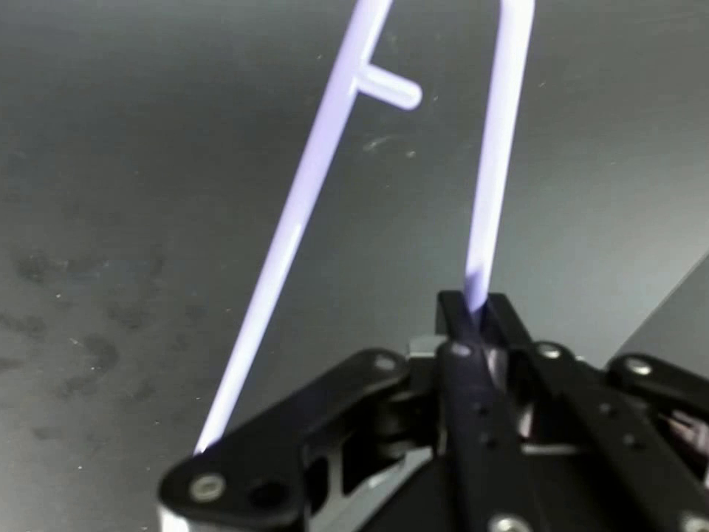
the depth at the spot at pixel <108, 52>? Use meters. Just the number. 0.250
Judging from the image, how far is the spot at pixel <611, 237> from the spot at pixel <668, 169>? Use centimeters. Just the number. 6.1
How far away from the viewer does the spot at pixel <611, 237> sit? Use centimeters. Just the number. 39.4
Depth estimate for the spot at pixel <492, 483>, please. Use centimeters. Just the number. 7.6
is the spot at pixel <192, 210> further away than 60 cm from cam No
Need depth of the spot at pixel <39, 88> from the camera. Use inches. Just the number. 9.8
